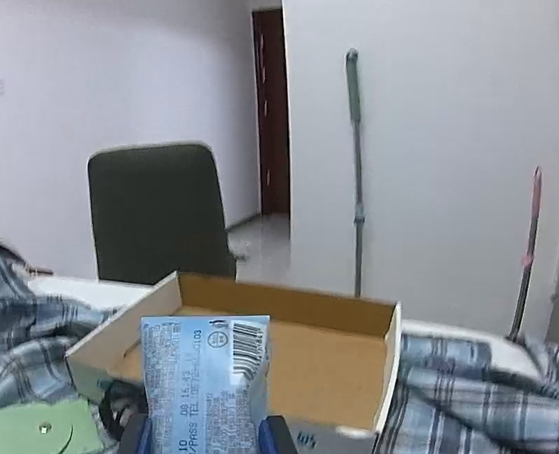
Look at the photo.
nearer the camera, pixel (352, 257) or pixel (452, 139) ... pixel (452, 139)
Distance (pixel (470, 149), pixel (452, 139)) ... 0.06 m
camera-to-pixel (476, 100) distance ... 1.21 m
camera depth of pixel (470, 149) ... 1.25 m
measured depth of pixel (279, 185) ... 4.36 m
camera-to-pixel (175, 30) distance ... 2.92 m
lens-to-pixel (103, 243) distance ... 1.16 m
